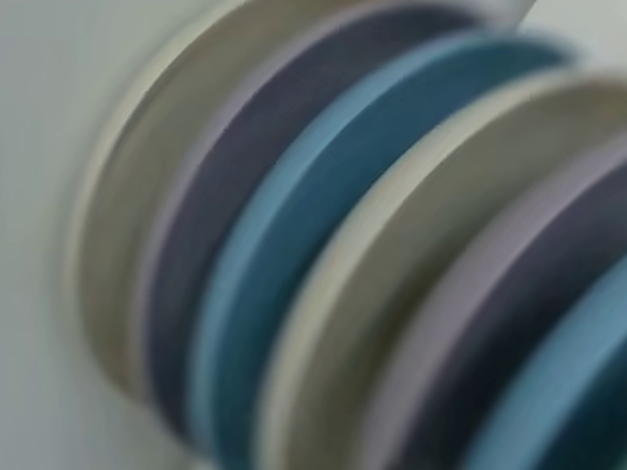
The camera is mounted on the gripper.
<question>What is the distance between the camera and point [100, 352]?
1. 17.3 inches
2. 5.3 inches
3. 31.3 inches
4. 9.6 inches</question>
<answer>1</answer>
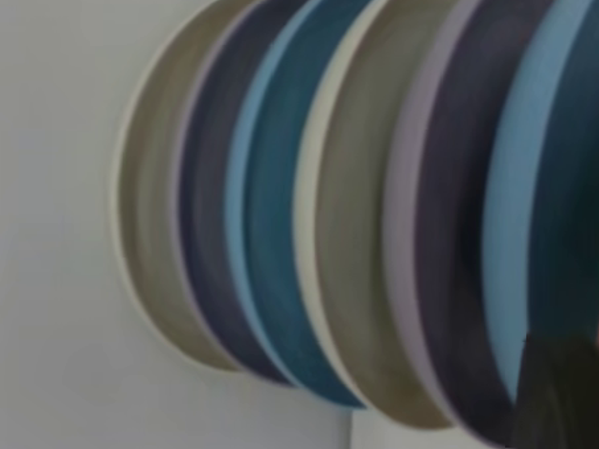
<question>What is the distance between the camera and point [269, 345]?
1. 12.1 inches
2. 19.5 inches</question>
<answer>1</answer>
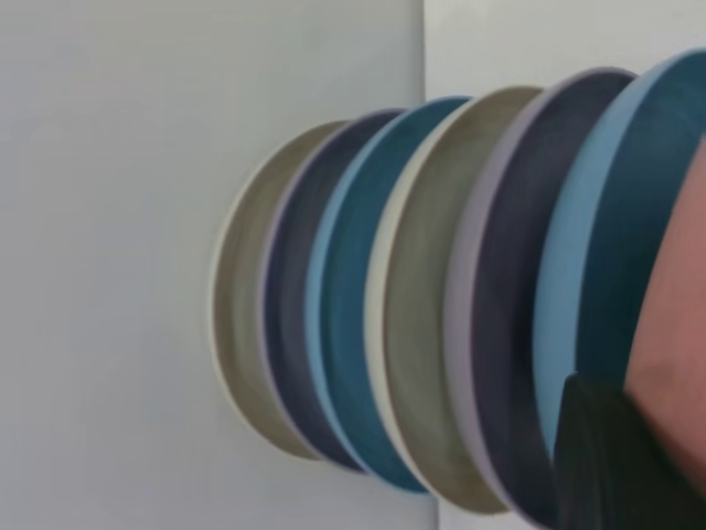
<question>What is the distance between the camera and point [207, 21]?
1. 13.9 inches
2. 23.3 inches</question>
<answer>1</answer>
